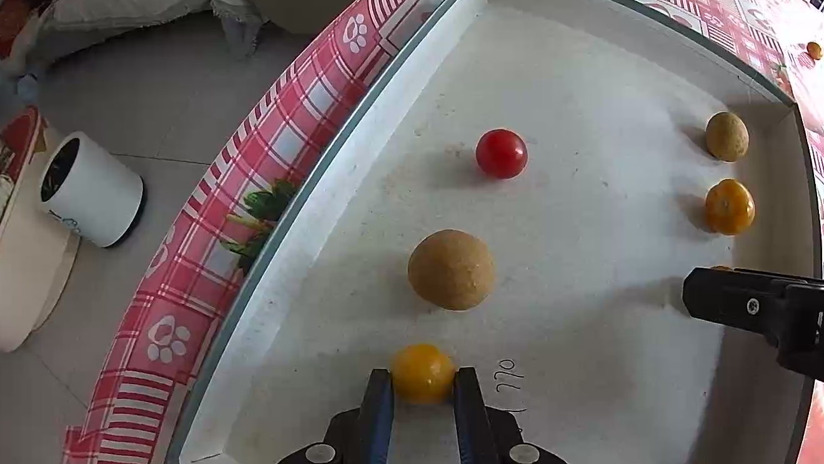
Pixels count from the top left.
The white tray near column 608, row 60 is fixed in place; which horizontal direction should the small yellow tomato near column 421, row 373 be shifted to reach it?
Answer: right
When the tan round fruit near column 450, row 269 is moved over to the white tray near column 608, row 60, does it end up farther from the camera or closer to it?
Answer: farther
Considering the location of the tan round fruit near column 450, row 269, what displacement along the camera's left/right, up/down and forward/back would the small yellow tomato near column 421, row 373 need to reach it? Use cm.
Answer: right 0.9 cm; up 3.2 cm; forward 0.2 cm
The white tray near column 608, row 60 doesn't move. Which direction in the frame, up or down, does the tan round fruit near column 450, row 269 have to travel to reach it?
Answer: up
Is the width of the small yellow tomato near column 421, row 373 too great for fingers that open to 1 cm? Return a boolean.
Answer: true
